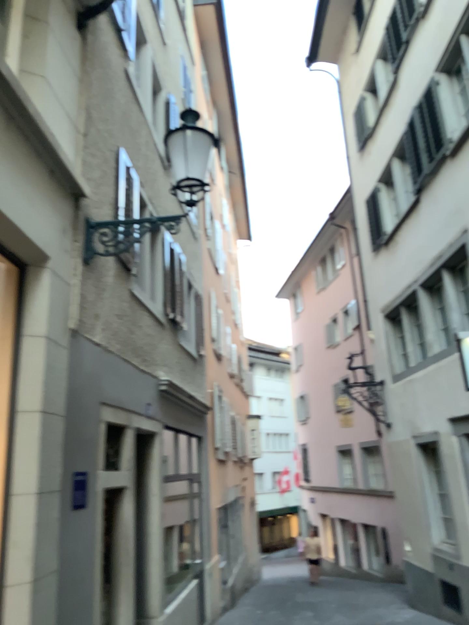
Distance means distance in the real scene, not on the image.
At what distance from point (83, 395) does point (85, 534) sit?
1.10 metres

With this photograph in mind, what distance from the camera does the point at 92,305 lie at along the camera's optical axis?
15.0ft

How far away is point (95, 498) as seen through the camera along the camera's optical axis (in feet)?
14.4

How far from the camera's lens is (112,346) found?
4.80m

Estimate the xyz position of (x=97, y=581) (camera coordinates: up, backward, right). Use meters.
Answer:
(-2.25, -4.30, -1.15)

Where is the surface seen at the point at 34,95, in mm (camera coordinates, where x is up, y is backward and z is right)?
(1639, -3936, -1530)

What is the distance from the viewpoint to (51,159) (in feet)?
13.0

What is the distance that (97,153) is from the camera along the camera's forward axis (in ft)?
16.0

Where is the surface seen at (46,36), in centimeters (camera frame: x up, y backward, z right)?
(230, -434, -159)

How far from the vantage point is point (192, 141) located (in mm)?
4562

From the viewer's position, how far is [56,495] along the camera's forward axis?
12.0ft

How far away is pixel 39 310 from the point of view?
3719 millimetres

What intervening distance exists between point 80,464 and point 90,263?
1.70m

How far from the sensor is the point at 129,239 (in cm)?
478
